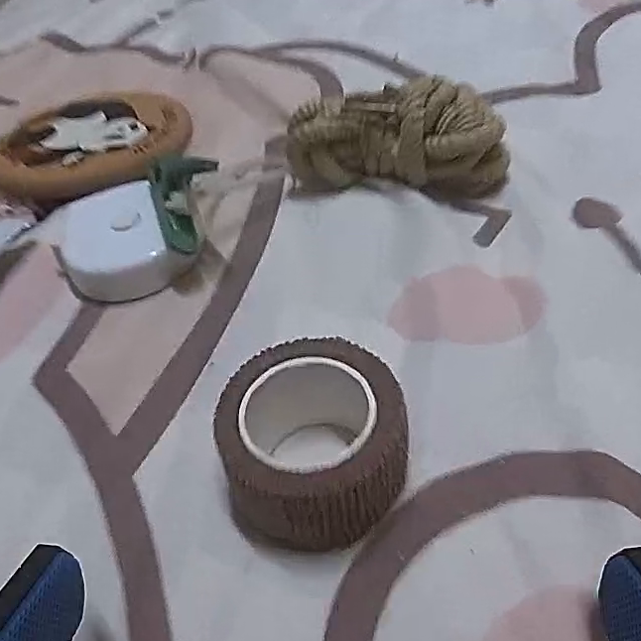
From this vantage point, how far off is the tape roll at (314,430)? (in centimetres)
15.0 centimeters
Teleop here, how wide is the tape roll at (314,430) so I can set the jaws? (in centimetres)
3.9 centimeters
